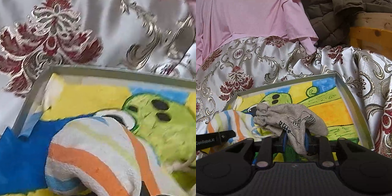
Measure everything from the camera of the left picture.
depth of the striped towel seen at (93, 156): 0.125 m
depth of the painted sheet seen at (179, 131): 0.280 m
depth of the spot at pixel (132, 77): 0.338 m
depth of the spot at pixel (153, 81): 0.340 m
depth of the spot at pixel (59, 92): 0.307 m
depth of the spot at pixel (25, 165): 0.186 m
